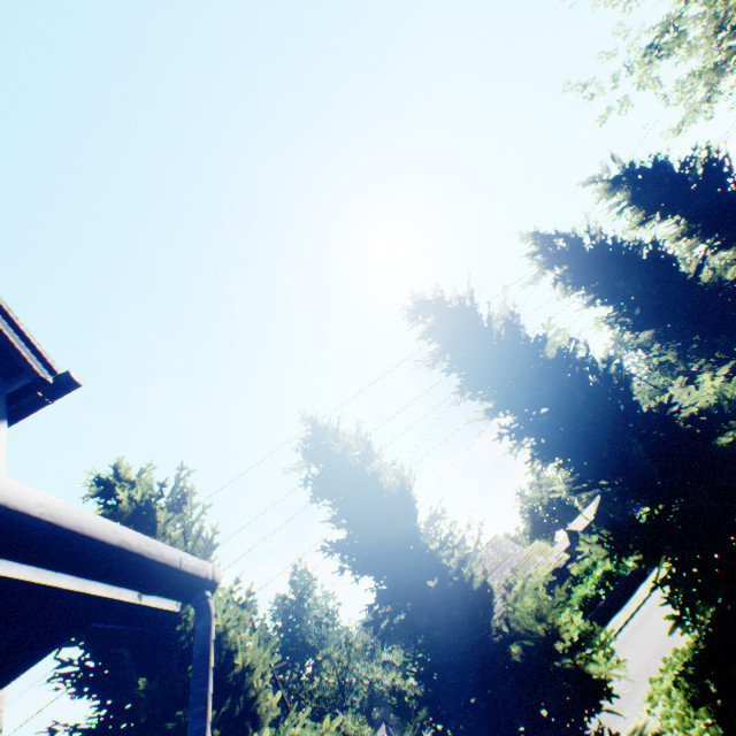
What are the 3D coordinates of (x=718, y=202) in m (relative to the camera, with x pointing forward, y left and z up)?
(13.01, -12.38, 5.83)

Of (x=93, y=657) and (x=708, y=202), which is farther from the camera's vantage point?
(x=708, y=202)

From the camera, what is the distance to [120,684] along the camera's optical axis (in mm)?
7363

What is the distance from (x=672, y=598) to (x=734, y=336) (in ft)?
23.1

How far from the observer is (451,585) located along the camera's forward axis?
22.5 ft

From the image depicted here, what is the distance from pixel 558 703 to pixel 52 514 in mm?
7017

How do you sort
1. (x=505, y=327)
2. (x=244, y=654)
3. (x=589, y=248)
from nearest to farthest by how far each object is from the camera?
(x=244, y=654) → (x=505, y=327) → (x=589, y=248)

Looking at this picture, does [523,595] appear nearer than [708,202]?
Yes

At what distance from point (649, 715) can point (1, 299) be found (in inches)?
446

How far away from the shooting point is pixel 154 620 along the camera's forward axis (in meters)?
2.25

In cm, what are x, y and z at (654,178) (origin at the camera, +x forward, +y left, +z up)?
(1472, -1148, 757)

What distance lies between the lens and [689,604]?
7020 millimetres

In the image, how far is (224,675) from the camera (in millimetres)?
7391

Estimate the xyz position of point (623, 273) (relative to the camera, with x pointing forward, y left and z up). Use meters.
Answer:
(11.88, -8.26, 3.06)

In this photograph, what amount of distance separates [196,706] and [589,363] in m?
9.76

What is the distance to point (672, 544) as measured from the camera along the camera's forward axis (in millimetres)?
6965

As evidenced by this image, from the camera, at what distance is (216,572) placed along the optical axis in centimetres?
251

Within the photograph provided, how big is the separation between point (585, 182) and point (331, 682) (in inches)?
3005

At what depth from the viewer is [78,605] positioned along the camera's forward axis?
5.86 feet

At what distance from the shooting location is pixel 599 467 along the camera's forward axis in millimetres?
8469

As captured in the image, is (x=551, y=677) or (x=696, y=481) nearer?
(x=551, y=677)

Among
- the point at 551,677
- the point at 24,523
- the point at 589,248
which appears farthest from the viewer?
the point at 589,248

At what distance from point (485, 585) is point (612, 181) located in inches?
666
